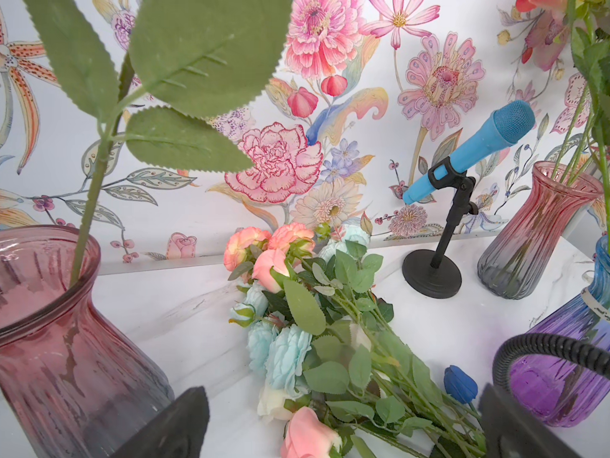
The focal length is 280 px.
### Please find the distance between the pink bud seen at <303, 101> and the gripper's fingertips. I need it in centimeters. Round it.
That's about 41 centimeters.

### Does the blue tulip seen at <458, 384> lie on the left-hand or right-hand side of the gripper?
right

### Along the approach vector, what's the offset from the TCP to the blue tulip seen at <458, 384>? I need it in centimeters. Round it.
Still 18 centimeters.

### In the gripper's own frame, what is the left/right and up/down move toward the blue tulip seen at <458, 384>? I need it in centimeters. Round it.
Move 14 centimeters to the right and 21 centimeters down.

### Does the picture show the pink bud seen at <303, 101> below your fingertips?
No.

